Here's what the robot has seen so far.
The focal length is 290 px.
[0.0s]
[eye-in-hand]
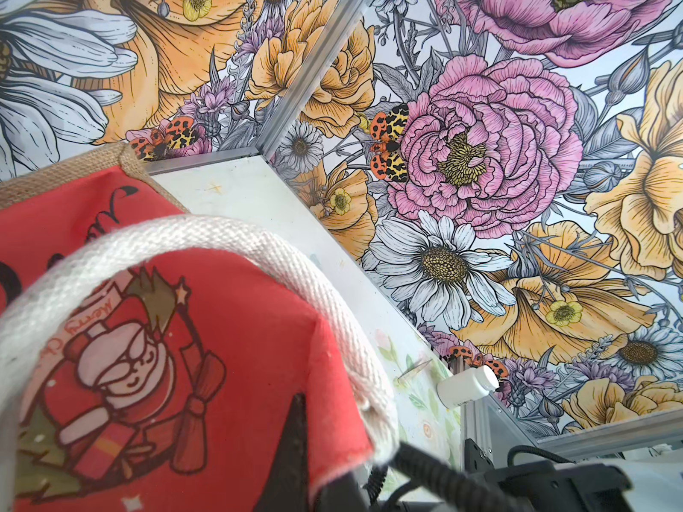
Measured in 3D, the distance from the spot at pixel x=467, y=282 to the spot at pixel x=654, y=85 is 0.434 metres.
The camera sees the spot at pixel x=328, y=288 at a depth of 0.109 metres.
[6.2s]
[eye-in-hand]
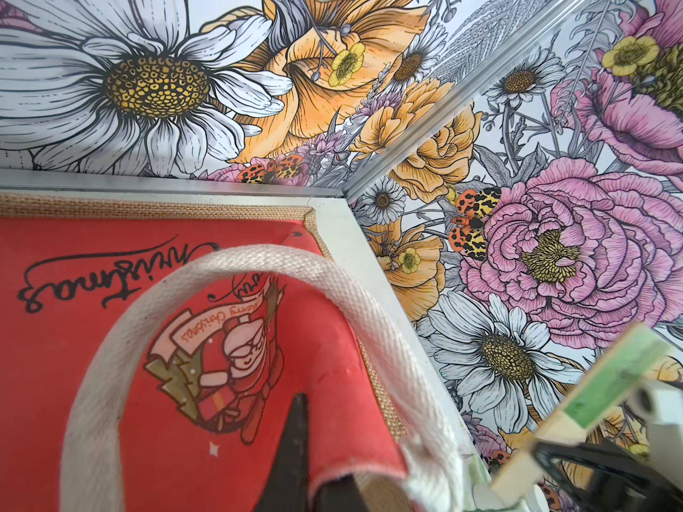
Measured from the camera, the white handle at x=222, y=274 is 0.120 metres away.
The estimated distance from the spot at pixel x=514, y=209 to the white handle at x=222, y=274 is 0.687 metres.
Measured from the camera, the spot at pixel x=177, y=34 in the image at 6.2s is 0.258 metres away.
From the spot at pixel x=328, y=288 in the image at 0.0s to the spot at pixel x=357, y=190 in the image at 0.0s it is 0.645 metres.
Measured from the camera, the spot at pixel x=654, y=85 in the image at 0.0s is 0.512 metres away.
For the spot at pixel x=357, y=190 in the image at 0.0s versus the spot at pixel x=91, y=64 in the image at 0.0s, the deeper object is the spot at pixel x=357, y=190 in the image at 0.0s.
